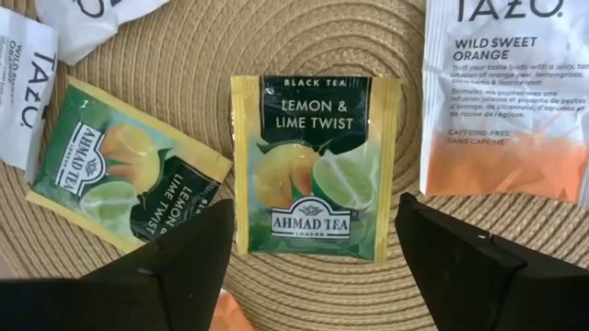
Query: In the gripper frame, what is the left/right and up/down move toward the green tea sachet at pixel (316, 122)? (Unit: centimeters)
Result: left by 0.1 / up by 2.8
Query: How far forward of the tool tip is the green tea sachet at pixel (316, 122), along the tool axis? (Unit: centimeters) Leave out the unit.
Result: 2.6
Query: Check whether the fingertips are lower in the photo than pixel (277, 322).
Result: no
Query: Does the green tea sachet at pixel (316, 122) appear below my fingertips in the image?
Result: no
